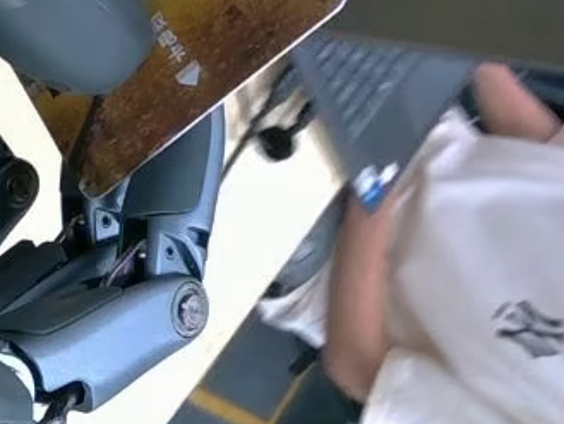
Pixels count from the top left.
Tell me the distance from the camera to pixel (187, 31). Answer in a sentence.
The camera depth at pixel (187, 31) is 126mm.
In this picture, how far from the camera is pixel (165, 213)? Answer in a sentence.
The camera depth at pixel (165, 213) is 136mm.
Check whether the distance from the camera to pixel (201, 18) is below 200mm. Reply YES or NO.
YES.
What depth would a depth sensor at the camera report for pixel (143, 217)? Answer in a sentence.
The depth of pixel (143, 217) is 136mm.
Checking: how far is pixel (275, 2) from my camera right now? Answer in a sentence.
In this image, the depth of pixel (275, 2) is roughly 123mm.
